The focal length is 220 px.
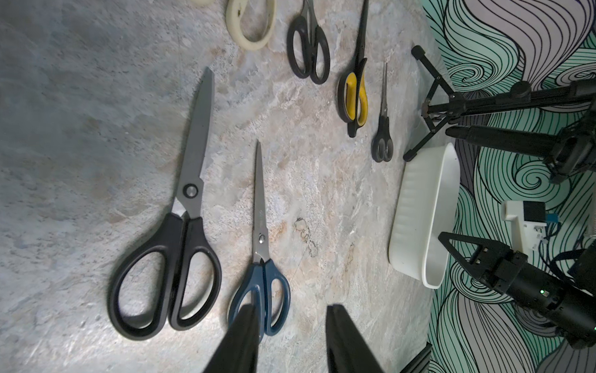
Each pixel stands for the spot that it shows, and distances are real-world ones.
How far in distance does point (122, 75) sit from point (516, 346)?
0.94 meters

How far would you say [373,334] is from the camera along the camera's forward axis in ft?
1.31

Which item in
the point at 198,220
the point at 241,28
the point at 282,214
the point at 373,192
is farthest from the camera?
the point at 373,192

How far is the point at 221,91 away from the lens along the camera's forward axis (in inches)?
6.69

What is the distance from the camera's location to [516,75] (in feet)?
2.01

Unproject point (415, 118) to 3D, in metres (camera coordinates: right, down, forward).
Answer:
(0.237, -0.127, 0.462)

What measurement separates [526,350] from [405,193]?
0.58m

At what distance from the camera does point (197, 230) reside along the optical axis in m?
0.15

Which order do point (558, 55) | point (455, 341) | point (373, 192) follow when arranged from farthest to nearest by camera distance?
point (455, 341) > point (558, 55) > point (373, 192)

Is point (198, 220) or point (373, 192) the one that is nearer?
point (198, 220)

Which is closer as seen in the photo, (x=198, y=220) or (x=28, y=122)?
(x=28, y=122)

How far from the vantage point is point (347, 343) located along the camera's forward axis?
0.230 feet

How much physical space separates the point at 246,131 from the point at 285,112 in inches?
1.90

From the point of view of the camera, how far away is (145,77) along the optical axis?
0.445 ft

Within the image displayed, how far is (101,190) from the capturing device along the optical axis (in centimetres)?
12.5

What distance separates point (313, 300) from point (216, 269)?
14.8 cm

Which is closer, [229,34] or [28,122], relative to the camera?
[28,122]

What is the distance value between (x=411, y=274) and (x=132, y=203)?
0.41 metres

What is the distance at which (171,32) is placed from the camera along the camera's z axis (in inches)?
5.65

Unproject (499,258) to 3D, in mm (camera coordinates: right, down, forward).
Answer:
(312, 104, 356)

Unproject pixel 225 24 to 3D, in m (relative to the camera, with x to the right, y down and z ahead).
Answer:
(-0.055, -0.113, 0.168)

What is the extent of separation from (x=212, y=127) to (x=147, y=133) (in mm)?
43

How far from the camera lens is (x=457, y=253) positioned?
0.40 metres
